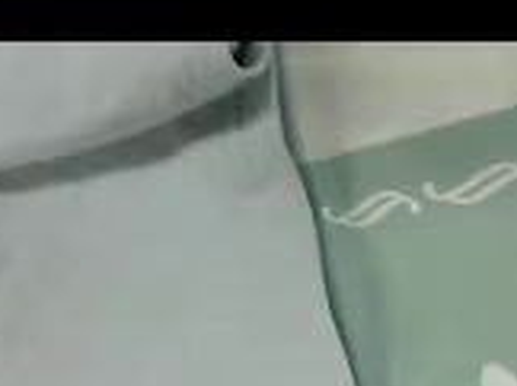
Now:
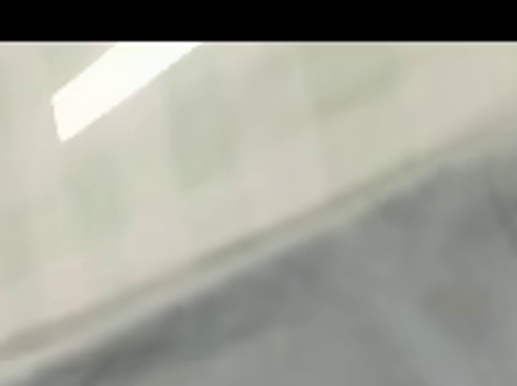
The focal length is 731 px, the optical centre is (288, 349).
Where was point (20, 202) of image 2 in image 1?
out of view
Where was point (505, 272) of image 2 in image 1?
out of view
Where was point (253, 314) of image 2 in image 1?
out of view
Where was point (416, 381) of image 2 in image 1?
out of view
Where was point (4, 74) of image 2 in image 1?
out of view
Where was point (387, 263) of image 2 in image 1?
out of view
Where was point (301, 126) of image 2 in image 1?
out of view
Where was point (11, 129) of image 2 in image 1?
out of view
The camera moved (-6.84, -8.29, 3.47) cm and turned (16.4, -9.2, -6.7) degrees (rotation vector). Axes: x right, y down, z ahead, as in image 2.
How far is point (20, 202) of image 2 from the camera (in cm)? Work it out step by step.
Match in image 1: out of view, so can't triangulate
Estimated depth ≈ 40.6 cm
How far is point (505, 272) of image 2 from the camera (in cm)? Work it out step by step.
Match in image 1: out of view, so can't triangulate
Estimated depth ≈ 23.8 cm
